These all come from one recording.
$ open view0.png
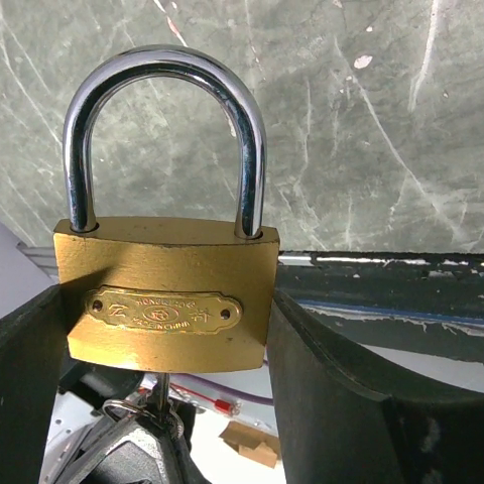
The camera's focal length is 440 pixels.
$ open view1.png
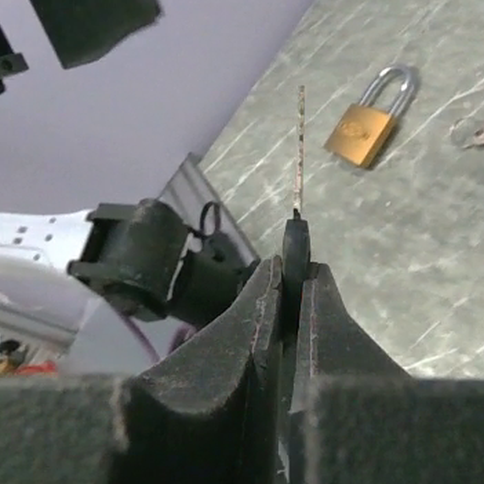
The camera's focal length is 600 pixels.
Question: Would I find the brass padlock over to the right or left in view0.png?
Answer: left

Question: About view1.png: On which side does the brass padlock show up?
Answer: right

